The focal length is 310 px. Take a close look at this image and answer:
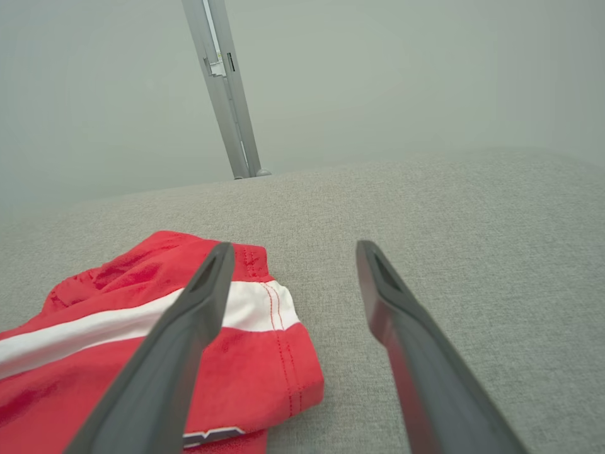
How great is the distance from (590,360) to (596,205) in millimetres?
175

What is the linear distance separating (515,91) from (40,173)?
104.3cm

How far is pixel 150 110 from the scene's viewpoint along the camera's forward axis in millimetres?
625

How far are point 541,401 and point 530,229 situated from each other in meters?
0.150

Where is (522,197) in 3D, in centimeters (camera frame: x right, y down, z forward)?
(20.6, -2.8, 30.2)

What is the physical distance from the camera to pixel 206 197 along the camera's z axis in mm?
378

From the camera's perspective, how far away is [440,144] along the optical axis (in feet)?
2.163

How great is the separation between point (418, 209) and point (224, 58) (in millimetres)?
484

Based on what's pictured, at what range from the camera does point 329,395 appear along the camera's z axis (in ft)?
0.552

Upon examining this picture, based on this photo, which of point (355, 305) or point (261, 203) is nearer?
point (355, 305)

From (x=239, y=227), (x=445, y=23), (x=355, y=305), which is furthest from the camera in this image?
(x=445, y=23)

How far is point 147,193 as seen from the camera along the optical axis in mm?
435

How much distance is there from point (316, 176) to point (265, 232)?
0.138 metres

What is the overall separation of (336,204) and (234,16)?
0.445 m

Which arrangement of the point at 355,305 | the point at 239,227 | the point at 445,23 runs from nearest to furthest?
the point at 355,305
the point at 239,227
the point at 445,23

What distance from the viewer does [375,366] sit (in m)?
0.179

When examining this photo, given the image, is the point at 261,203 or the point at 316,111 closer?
the point at 261,203

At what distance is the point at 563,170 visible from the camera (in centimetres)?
33.7

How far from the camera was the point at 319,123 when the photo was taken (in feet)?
2.115

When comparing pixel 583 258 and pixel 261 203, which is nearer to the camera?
pixel 583 258

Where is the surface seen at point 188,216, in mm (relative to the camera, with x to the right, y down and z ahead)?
(-126, -12, 337)

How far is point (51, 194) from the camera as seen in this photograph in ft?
2.388

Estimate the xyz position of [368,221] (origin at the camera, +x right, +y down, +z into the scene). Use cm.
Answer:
(6.1, -0.5, 29.1)
